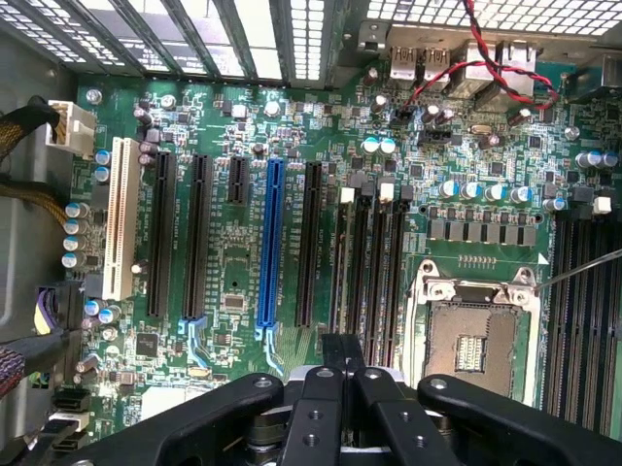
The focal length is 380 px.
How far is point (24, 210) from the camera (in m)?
0.19
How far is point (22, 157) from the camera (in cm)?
19.1
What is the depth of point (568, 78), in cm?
21.0
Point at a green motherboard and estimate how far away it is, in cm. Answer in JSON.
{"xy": [234, 291], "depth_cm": 21.6}
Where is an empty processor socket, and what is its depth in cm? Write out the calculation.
Pixel: (471, 339)
Edges: (428, 344), (514, 351)
Span in the image = √((514 - 428)² + (351 - 344)²) = 86 px
Real span ≈ 4.9 cm
Distance = focal length · real span / span in the image = 380 · 4.9 / 86 = 21.7 cm
